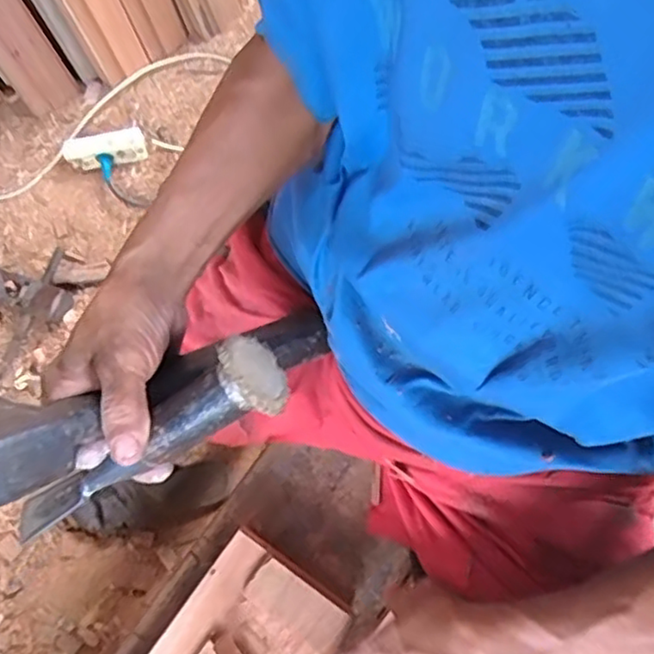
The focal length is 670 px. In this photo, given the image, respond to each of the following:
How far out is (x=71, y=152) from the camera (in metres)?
1.358

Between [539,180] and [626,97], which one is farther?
[539,180]

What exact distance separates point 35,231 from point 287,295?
961 millimetres

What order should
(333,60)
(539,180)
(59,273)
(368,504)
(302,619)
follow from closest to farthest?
(539,180) < (333,60) < (302,619) < (368,504) < (59,273)

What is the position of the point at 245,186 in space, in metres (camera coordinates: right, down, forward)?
(-0.056, -0.098, 0.463)

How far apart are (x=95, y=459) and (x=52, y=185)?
42.97 inches

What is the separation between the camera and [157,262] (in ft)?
1.440

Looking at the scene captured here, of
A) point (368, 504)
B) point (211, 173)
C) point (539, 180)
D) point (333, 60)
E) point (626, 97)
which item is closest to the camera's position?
point (626, 97)

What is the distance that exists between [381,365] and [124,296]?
7.22 inches

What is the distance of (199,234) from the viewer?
45.2 cm

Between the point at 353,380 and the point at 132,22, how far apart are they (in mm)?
1180

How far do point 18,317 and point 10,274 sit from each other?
0.267 feet

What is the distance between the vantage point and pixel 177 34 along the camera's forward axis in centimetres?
145.3

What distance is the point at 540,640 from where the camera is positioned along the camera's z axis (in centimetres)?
42.4

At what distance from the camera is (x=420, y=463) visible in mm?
524

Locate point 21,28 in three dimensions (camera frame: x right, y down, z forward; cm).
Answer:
(-59.8, -58.4, 130.7)

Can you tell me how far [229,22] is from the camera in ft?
4.835

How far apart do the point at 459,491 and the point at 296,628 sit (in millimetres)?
191

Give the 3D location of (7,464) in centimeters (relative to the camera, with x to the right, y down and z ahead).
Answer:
(-16.5, 7.1, 34.4)

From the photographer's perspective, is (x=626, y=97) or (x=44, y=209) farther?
(x=44, y=209)

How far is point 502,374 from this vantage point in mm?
394

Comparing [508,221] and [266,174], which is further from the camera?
[266,174]

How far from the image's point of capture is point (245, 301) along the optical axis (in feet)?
1.967
